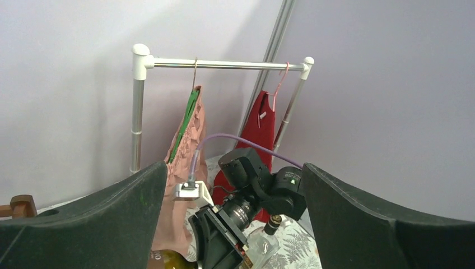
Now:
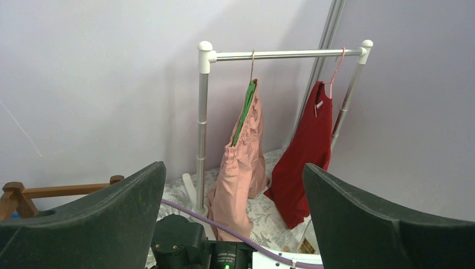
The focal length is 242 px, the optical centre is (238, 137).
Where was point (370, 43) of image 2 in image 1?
[312, 61]
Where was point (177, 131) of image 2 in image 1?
[109, 136]
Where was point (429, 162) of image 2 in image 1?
[356, 173]
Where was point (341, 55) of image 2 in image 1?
[285, 70]
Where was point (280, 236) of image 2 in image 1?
hidden
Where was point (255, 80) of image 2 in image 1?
[198, 87]
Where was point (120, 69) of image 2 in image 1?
[32, 62]
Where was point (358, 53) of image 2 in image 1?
[300, 69]
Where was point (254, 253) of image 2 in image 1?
out of view
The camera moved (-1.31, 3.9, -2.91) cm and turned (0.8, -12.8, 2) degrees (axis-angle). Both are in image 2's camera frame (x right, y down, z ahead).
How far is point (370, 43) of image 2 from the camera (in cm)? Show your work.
Same point in image 1: (312, 61)
Lens distortion: small
With the camera's turn undone = (312, 61) rotated by (-0.8, 12.8, -2) degrees = (373, 54)
Parallax in y = 54 − 43 = 11 px
Pixels from centre = 54 − 137 = -83 px
Depth = (focal length × move down − pixels from centre × move ahead) / parallax = (242 × 3.9 − (-83) × (-2.91)) / 11 = (943.8 − 241.53) / 11 = 702.27 / 11 = 63.8 cm
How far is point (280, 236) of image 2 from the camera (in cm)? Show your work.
Same point in image 1: hidden, so can't triangulate
Depth by eye ≈ 78.5 cm
